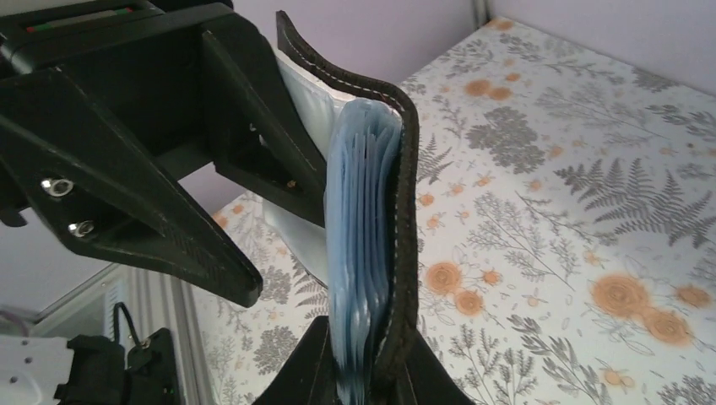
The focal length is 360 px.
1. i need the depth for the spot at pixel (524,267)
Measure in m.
0.40m
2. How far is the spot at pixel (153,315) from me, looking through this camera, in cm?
56cm
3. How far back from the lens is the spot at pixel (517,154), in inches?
19in
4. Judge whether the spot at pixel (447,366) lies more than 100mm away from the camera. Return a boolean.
true
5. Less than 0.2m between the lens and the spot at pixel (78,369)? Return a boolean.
false
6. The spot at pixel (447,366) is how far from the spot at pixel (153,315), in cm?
46cm
